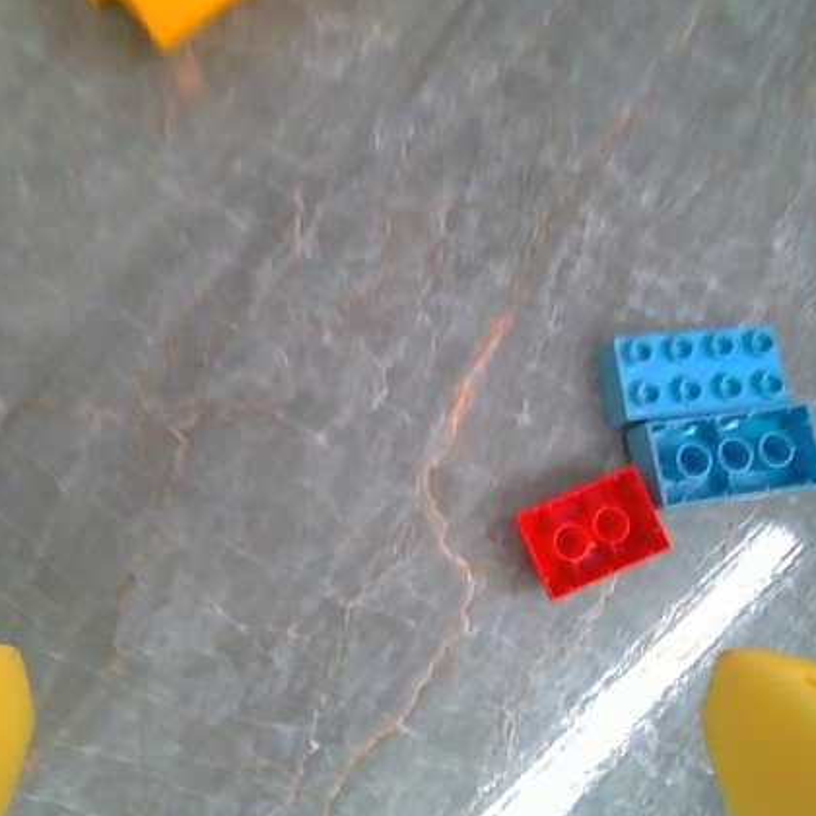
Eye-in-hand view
Prompt: What distance is the blue lego near (712, 457) from the camera at?
Response: 11 inches.

Prompt: Sanity check: how long is the red lego brick near (601, 529) really?
Response: 2 inches.

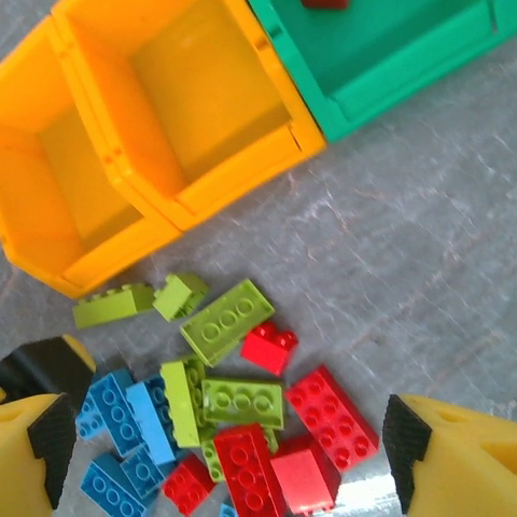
Prompt: What distance is the adjoining orange bin near (72, 231) from the camera at?
Response: 15 inches.

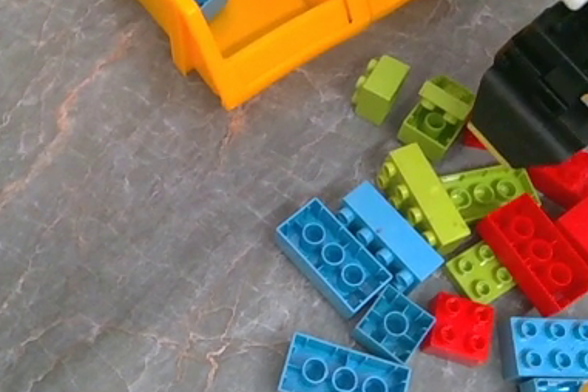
Prompt: What distance is the light blue plastic brick near (348, 381) from the camera at?
Response: 13 inches.

